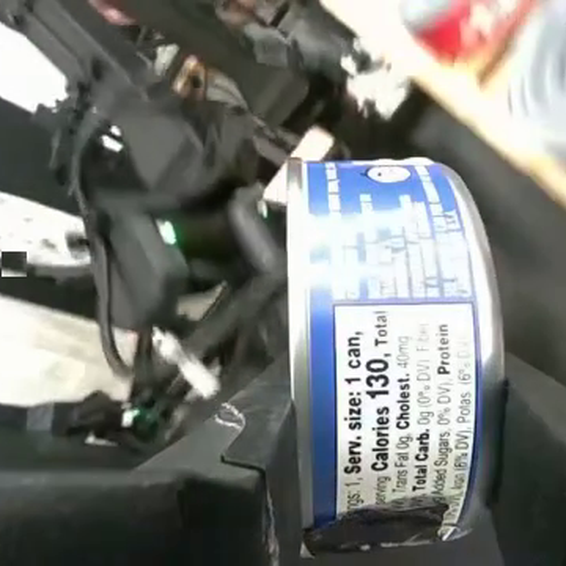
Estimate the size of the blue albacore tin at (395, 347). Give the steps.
Physical span ≈ 6.4 cm
Opposite edges: (392, 162), (399, 506)
Span in the image = √((399 - 392)² + (506 - 162)²) = 344 px
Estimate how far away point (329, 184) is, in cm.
9.7
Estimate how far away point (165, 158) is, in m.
0.340
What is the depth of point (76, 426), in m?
0.755
